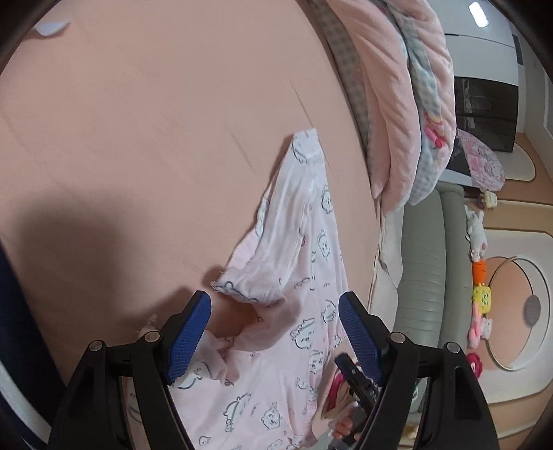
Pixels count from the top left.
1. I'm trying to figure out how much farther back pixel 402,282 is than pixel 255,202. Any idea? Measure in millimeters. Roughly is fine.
754 millimeters
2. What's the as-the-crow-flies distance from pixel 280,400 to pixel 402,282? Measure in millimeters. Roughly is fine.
987 millimeters
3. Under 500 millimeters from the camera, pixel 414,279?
no
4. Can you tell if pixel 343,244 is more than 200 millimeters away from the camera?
yes
